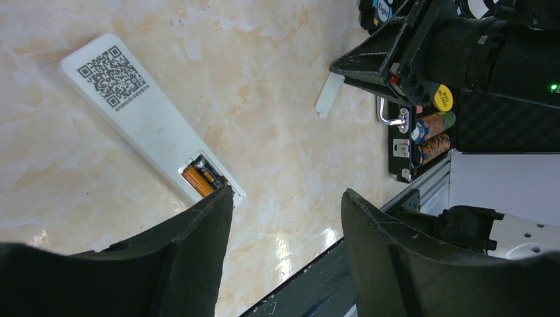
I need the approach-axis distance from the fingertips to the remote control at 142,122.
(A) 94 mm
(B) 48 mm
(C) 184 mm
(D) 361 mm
B

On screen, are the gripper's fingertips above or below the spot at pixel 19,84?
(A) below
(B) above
A

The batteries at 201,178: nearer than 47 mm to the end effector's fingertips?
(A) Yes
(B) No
B

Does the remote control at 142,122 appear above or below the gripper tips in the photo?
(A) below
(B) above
B

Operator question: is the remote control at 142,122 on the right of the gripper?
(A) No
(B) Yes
A

